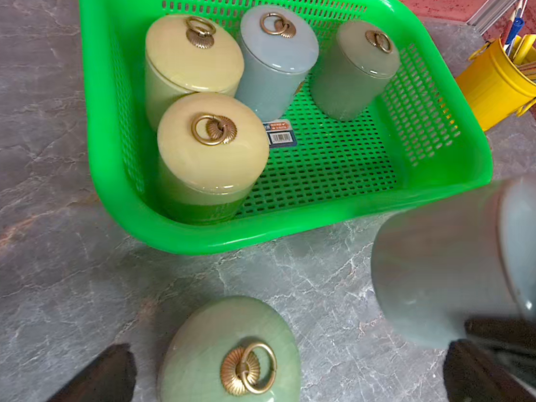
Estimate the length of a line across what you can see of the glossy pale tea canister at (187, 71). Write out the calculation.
Physical size: about 7.5 cm
Edge pixels: (145, 71), (242, 71)
Size in pixels = 242 - 145 = 97 px
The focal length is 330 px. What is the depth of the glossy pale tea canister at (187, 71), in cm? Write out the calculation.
Depth = focal length * physical size / size in pixels = 330 * 7.5 / 97 = 25.5 cm
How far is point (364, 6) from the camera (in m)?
0.41
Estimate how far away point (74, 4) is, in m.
0.35
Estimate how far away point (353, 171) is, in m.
0.39
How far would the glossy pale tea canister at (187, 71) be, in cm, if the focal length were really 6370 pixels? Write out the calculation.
Depth = focal length * physical size / size in pixels = 6370 * 7.5 / 97 = 492.5 cm
